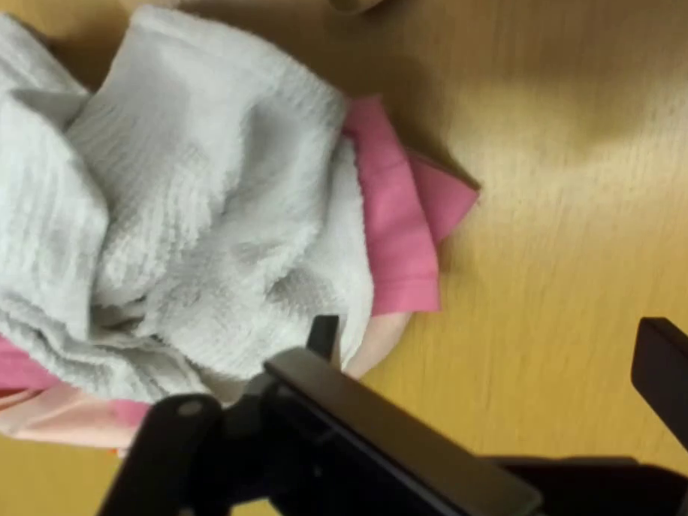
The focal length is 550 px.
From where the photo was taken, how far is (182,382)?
0.27m

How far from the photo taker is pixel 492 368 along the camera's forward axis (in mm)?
290

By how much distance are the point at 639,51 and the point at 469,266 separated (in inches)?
4.60

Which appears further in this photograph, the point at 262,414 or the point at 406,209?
the point at 406,209

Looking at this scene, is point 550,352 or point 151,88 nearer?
point 151,88

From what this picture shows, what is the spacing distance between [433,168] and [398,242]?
0.04 meters

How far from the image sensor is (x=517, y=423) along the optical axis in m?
0.30

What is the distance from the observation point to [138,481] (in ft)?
0.28

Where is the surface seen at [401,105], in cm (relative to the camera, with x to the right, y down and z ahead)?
(2.6, -6.8, 24.3)

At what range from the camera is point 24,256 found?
8.27 inches

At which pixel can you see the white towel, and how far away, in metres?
(203, 172), 0.201 metres

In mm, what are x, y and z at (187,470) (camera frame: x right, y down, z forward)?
(-24, 33, 88)

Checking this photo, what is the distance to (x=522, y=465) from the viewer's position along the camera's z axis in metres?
0.09

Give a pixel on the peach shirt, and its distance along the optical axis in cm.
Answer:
(67, 416), 32.2 cm

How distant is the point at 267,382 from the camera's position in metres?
0.12

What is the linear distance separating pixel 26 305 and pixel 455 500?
0.723 feet

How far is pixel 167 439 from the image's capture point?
0.314 feet

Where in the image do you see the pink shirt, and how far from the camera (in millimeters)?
[397,231], 240 millimeters

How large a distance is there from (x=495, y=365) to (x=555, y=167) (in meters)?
0.11
